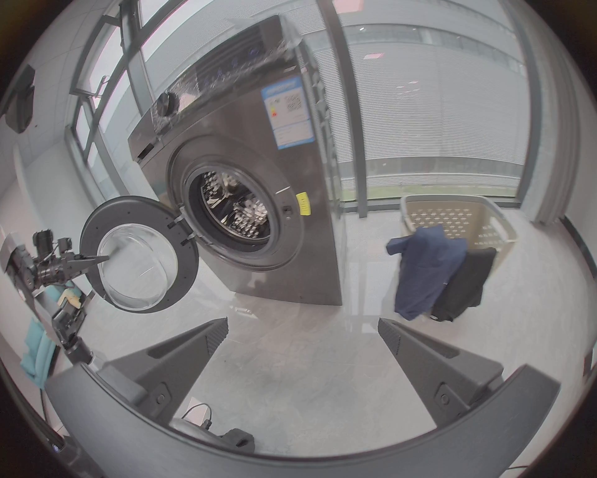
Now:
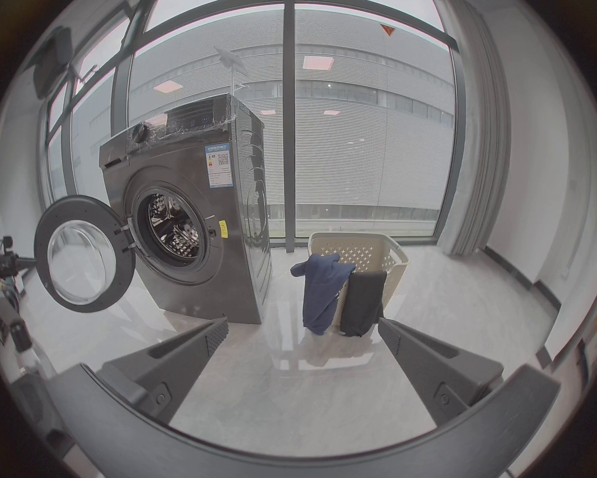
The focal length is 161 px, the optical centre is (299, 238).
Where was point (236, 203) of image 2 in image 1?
[320, 163]
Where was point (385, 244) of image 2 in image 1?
[485, 210]
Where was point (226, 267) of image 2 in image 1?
[307, 249]
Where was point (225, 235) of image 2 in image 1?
[306, 212]
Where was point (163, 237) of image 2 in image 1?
[224, 219]
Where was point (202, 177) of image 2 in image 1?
[265, 136]
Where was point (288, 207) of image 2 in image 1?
[357, 164]
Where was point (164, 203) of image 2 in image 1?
[219, 181]
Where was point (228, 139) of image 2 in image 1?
[297, 71]
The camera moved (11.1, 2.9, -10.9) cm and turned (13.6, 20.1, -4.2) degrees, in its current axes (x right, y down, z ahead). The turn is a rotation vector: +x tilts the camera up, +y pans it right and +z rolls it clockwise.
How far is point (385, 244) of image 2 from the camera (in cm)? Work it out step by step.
Match in image 1: (485, 210)
Lens distortion: too large to triangulate
Estimated depth ~ 69.7 cm
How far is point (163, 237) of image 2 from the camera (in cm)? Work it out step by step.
Match in image 1: (224, 219)
Lens distortion: too large to triangulate
Estimated depth ~ 65.3 cm
